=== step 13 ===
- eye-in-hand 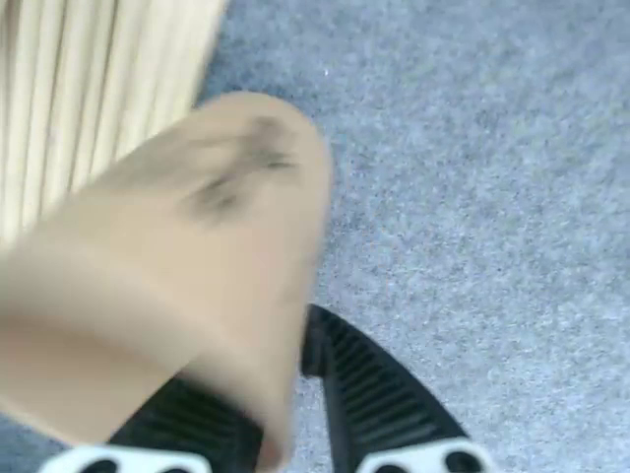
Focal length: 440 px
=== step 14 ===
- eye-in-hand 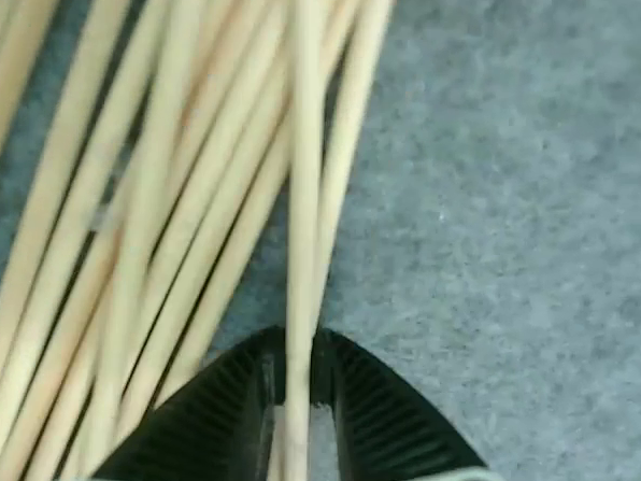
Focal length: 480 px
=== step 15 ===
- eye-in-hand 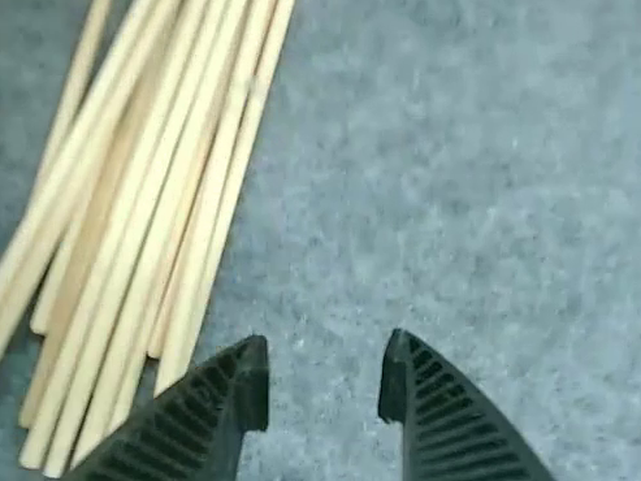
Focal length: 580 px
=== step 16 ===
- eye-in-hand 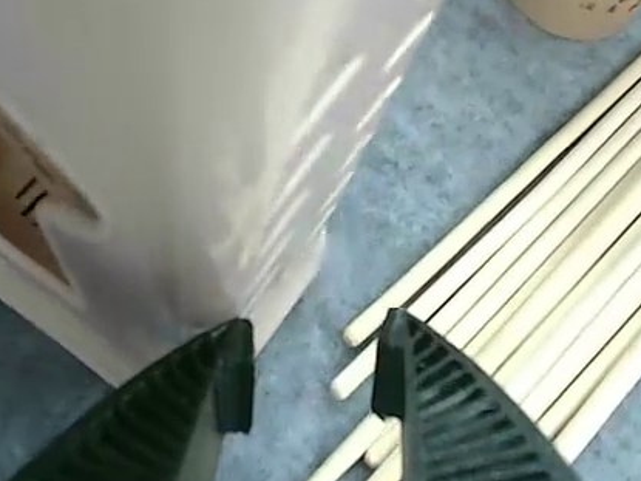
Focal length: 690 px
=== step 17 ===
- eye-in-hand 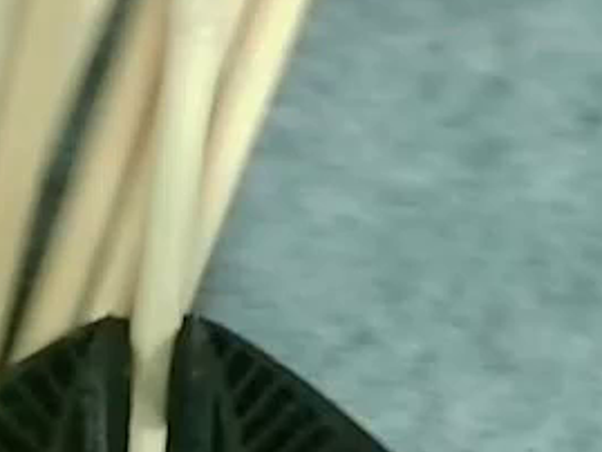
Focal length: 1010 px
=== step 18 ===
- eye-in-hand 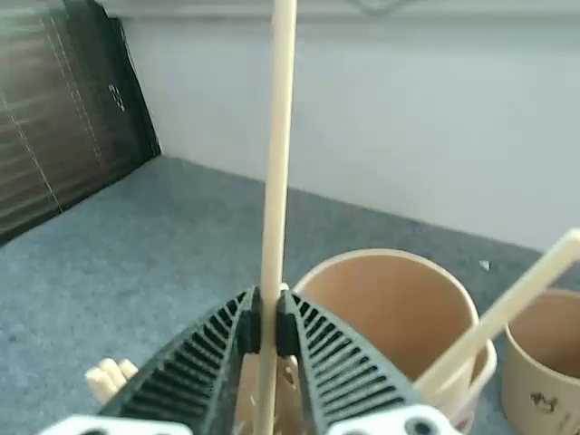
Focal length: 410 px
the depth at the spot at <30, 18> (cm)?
about 56.4 centimetres
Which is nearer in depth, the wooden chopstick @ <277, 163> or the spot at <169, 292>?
the wooden chopstick @ <277, 163>
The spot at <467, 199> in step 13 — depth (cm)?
about 17.4 centimetres
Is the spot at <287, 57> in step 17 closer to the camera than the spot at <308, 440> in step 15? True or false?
true
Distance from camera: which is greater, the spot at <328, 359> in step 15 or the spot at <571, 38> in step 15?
the spot at <571, 38> in step 15
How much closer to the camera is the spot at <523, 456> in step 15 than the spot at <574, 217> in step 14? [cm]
2.8 centimetres
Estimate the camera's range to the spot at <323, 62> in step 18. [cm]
about 49.6 centimetres
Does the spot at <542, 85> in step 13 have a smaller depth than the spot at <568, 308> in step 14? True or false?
false
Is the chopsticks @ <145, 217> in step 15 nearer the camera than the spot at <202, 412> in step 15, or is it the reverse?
the spot at <202, 412> in step 15
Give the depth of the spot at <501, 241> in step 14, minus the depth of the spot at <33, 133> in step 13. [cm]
-3.4 centimetres
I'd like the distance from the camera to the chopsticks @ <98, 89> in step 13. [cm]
about 15.1 centimetres
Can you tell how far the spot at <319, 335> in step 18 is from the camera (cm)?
about 10.2 centimetres
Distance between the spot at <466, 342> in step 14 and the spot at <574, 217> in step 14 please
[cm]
about 4.2 centimetres
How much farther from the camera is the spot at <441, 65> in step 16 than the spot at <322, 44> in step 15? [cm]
4.1 centimetres
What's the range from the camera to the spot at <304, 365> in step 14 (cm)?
about 12.0 centimetres
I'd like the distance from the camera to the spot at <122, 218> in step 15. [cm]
about 18.2 centimetres
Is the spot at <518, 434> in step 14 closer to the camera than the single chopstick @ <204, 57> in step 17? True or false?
false
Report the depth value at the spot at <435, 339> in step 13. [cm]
about 20.1 centimetres
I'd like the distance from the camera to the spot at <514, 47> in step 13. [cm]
about 15.2 centimetres
